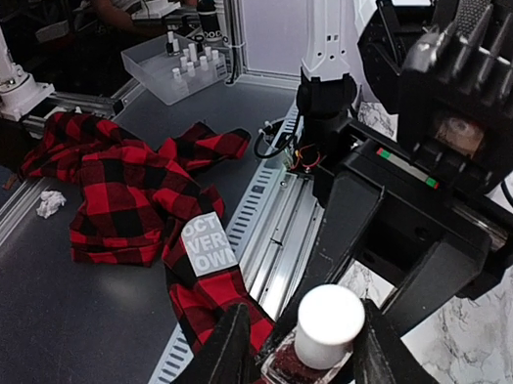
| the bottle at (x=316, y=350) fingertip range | 0.022 meters |
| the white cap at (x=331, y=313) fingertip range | 0.028 meters |
